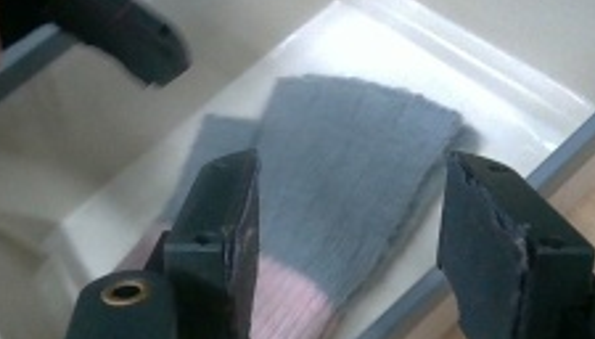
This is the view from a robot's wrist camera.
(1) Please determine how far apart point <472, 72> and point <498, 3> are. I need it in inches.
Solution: 1.4 inches.
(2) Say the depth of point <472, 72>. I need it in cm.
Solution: 28.0 centimetres.
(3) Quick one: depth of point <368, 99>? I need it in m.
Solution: 0.260 metres.
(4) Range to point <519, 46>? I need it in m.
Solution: 0.268 metres.
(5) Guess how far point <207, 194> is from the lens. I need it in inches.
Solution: 3.4 inches.
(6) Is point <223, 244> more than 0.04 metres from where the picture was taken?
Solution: Yes.
